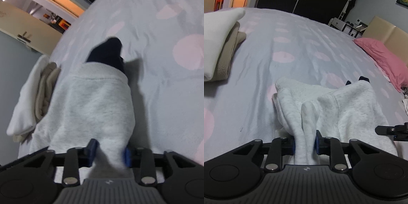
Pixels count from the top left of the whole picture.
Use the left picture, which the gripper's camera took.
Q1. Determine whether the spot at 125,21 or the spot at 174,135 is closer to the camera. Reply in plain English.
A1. From the camera's viewpoint, the closer of the spot at 125,21 and the spot at 174,135 is the spot at 174,135.

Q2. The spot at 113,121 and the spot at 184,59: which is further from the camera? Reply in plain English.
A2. In terms of distance to the camera, between the spot at 113,121 and the spot at 184,59 the larger belongs to the spot at 184,59.

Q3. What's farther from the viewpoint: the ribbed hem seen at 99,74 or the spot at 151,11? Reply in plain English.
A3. Of the ribbed hem seen at 99,74 and the spot at 151,11, the camera is farther from the spot at 151,11.

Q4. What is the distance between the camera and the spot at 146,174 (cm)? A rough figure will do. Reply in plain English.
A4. The distance between the camera and the spot at 146,174 comes out to 6 centimeters.

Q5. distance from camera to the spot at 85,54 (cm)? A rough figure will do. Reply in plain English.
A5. From where the picture was taken, the spot at 85,54 is about 46 centimeters away.

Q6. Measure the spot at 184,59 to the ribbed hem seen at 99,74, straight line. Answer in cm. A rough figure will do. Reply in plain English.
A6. The 3D distance between the spot at 184,59 and the ribbed hem seen at 99,74 comes to 13 centimeters.

